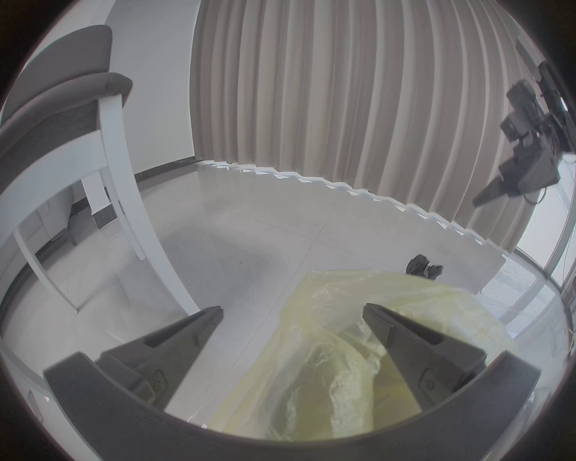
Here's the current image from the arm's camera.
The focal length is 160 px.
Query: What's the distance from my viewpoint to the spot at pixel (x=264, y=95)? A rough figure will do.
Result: 101 cm
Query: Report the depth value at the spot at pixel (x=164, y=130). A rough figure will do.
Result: 116 cm
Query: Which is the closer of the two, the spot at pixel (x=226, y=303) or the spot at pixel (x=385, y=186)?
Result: The spot at pixel (x=226, y=303)
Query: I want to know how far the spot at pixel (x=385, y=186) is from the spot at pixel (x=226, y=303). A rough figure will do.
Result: 116 cm
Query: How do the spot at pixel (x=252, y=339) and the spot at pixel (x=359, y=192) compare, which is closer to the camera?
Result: The spot at pixel (x=252, y=339)
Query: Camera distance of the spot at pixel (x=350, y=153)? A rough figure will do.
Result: 101 cm
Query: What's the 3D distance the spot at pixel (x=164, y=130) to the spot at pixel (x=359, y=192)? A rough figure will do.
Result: 198 cm
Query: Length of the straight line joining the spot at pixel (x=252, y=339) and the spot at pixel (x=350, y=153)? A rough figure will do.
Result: 120 cm
